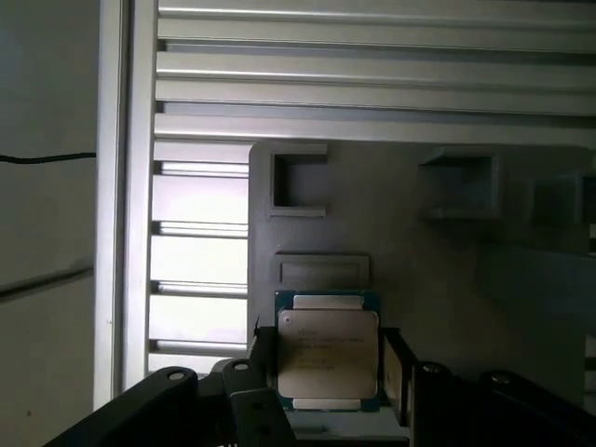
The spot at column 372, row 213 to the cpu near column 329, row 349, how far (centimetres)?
~10.5 cm
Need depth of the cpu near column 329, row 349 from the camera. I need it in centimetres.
~15.4 cm
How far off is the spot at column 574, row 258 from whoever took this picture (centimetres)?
~14.3 cm
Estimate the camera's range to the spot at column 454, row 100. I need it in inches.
~9.3 in
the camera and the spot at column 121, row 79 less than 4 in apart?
nope
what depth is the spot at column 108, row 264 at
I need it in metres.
~0.242 m
